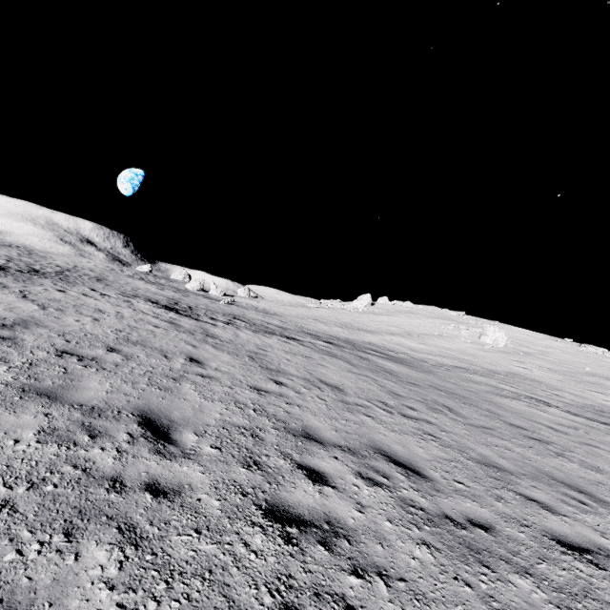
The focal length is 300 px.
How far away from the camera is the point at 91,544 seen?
7.91ft

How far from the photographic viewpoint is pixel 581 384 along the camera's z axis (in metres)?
24.8

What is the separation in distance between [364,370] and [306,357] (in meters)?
2.67

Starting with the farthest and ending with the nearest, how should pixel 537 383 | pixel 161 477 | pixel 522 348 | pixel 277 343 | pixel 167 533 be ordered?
pixel 522 348 > pixel 537 383 > pixel 277 343 > pixel 161 477 > pixel 167 533

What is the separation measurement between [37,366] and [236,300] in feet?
140

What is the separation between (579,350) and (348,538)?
167ft

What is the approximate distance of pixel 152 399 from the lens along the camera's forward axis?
207 inches

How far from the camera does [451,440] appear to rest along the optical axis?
7.22 m

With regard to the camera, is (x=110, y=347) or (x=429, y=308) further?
(x=429, y=308)

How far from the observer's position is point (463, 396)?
505 inches

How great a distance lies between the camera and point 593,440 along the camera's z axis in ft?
35.1

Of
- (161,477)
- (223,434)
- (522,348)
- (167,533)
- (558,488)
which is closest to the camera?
(167,533)

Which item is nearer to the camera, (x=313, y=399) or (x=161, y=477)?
(x=161, y=477)

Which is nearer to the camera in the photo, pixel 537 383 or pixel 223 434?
pixel 223 434

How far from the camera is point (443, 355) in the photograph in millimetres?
27719

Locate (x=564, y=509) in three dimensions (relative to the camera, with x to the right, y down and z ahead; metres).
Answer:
(4.45, 3.50, 5.22)

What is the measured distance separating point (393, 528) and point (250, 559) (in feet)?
5.92

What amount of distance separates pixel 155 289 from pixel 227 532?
3387 cm

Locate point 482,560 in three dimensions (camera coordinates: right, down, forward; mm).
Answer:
(1997, 2874, 3426)

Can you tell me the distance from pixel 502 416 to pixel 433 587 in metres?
10.0

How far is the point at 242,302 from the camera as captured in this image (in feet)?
152

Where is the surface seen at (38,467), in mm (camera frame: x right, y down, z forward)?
(-2671, 1630, 3059)

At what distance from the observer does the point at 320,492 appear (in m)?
3.90
